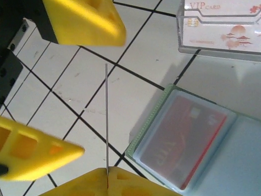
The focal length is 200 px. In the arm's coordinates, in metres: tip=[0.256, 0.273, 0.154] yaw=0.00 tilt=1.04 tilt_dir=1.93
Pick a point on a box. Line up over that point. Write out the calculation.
Box: at (222, 33)
Going straight down, the gripper lands at: (178, 192)
Gap right in the picture: about 0.081 m
Gap up in the picture: about 0.150 m
Picture right, in the arm's axes = (cos(yaw), sin(yaw)) = (cos(0.00), sin(0.00)) = (1.000, 0.000)
Picture up, in the arm's axes = (-sin(yaw), cos(yaw)) = (0.000, 1.000)
Move = gap right * picture right + gap up * picture up = 0.081 * (1.000, 0.000) + 0.150 * (0.000, 1.000) = (0.081, 0.150) m
Target = tip + move = (0.256, 0.273) + (0.081, 0.150) = (0.337, 0.423) m
Distance to move = sqrt(0.081^2 + 0.150^2) = 0.170 m
Lined up to begin with (within 0.02 m)? 0.170 >= 0.02, so no
